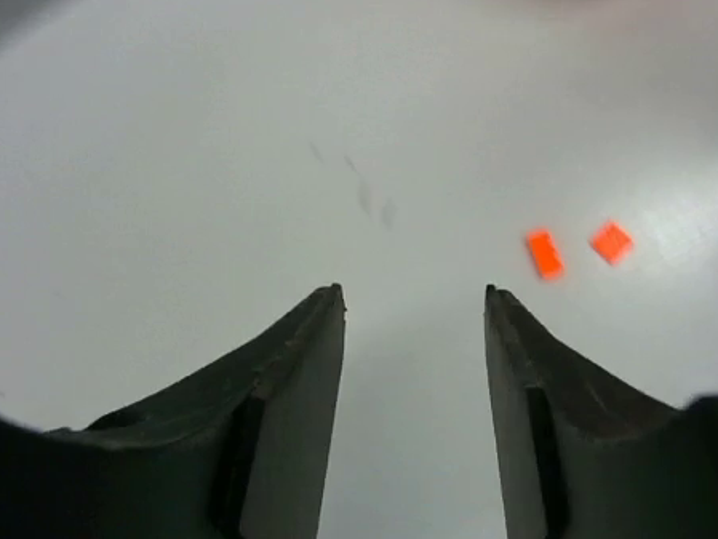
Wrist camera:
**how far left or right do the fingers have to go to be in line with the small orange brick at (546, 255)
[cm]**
6.3 cm to the right.

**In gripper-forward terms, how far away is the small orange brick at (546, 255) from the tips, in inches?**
4.5 in.

